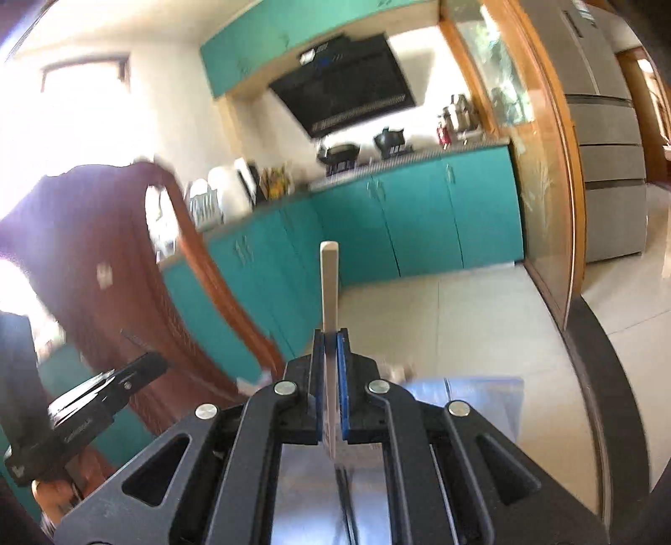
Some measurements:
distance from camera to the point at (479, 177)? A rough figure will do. 1.2 m
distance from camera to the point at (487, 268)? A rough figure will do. 1.4 m
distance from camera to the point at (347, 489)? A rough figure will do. 0.3 m
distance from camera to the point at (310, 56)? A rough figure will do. 1.4 m
